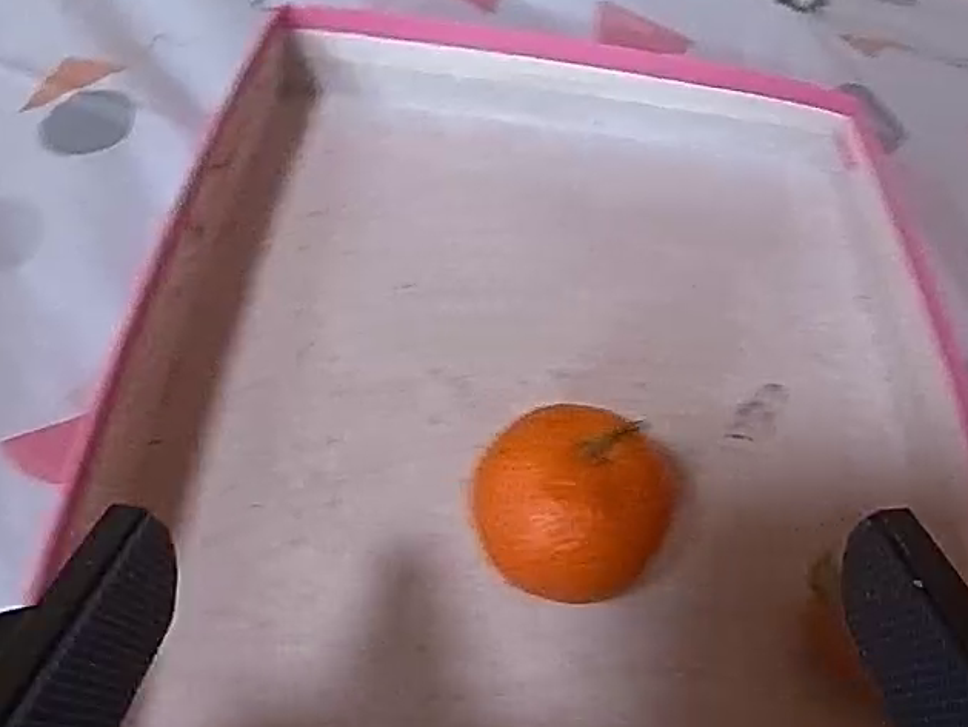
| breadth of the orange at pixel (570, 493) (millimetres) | 37 |
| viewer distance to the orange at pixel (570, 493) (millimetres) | 165 |
